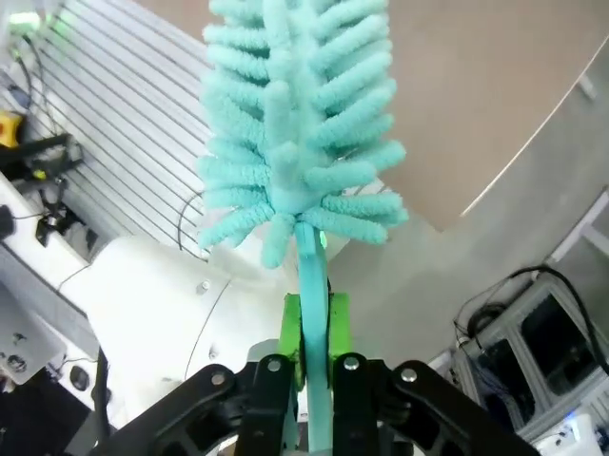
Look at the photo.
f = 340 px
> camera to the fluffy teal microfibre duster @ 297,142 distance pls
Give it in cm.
approximately 10.0 centimetres
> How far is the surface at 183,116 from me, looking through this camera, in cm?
approximately 58.2 centimetres
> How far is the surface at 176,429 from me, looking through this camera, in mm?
approximately 77 millimetres
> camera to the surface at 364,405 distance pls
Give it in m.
approximately 0.081 metres
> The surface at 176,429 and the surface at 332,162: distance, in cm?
approximately 9.1 centimetres
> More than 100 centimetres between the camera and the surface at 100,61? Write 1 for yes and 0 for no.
0
